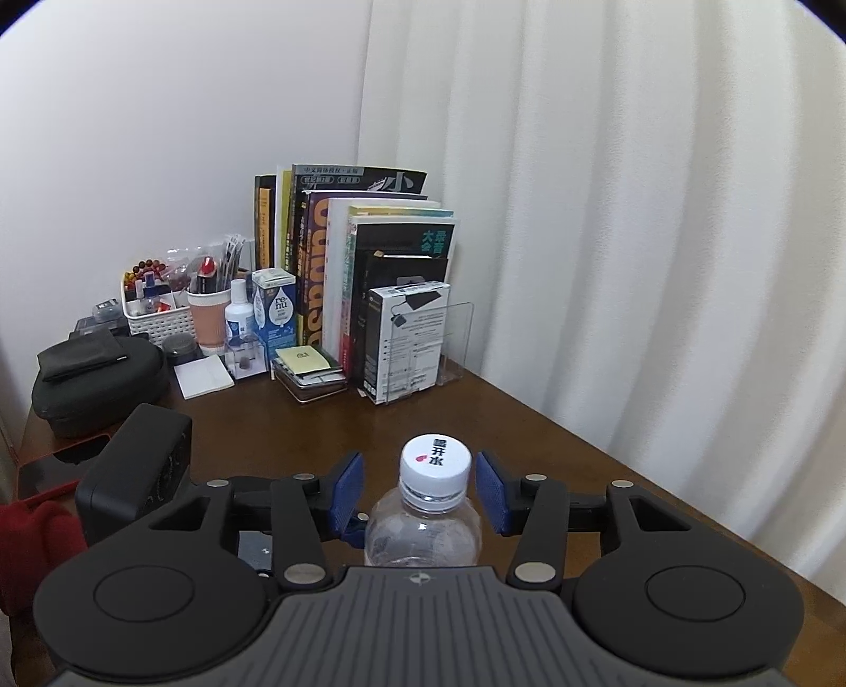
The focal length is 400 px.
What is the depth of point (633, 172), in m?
0.366
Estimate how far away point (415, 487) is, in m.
0.154
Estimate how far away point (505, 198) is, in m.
0.513
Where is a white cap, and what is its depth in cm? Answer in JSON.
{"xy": [433, 461], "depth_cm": 15.6}
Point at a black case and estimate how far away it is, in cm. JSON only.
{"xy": [89, 401], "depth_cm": 34.0}
